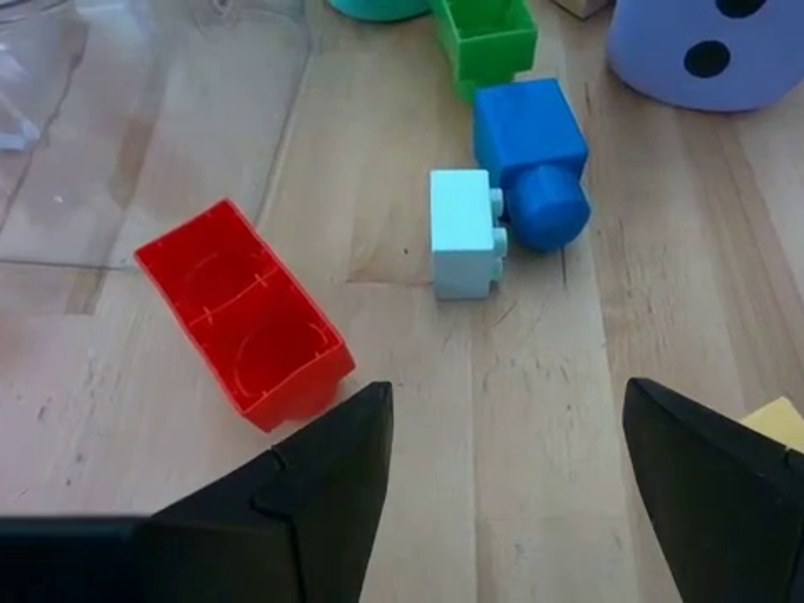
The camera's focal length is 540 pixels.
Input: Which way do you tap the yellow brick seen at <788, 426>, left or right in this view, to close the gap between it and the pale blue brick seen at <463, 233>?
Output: Left
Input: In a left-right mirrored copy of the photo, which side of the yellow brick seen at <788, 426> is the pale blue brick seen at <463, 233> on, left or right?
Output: Right
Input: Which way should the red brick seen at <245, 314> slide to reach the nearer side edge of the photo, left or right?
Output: Left
